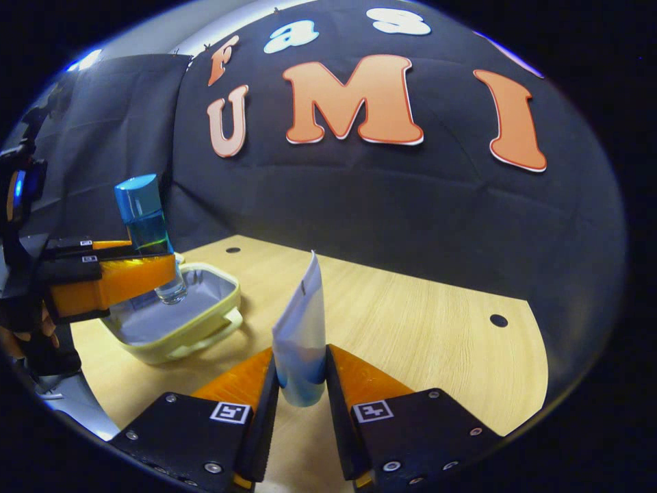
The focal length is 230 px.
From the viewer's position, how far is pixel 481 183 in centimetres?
38.3

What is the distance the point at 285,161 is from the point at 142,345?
2.027ft

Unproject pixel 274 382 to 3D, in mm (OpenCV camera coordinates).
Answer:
(-26, 83, 95)

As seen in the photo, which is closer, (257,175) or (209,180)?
(257,175)

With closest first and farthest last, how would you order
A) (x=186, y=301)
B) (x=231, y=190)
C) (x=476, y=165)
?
(x=476, y=165) < (x=186, y=301) < (x=231, y=190)

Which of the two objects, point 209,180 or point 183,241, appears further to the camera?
point 183,241

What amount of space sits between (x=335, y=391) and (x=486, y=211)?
1.690 feet

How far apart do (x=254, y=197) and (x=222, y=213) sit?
233 millimetres

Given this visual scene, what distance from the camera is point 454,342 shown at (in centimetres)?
34.0

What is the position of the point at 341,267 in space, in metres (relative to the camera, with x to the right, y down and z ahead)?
(0.038, 0.069, 0.641)

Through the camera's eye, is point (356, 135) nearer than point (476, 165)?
No

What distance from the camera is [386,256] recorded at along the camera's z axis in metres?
0.602

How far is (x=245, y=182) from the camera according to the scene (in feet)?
2.321

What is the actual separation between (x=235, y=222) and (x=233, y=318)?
594mm

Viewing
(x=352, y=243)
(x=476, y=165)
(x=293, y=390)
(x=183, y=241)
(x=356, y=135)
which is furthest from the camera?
(x=183, y=241)

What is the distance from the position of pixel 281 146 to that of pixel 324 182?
0.604ft

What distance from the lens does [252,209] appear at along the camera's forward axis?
0.755 m

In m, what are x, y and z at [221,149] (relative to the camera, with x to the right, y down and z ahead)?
(-0.392, -0.425, 0.688)

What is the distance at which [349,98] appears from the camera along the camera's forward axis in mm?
422

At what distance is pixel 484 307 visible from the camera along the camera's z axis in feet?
1.418

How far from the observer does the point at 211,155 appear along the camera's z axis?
28.85 inches

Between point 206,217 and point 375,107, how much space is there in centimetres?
87.1

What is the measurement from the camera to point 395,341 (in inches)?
14.24
